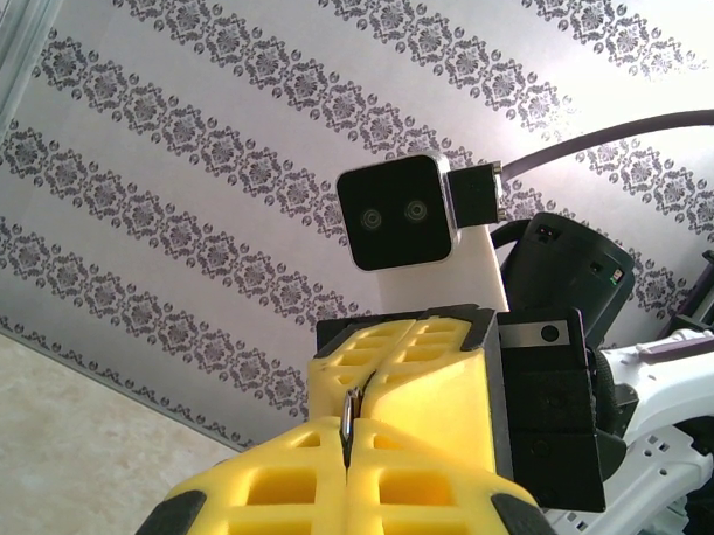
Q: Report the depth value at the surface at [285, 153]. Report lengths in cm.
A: ~64.4 centimetres.
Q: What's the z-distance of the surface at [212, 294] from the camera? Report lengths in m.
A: ~0.667 metres.
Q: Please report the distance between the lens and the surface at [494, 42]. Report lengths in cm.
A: ~63.7 centimetres.
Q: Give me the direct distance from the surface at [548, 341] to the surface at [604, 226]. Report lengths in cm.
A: ~60.2 centimetres.
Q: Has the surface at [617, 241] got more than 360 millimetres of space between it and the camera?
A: Yes.
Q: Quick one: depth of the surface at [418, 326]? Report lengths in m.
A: ~0.148 metres.
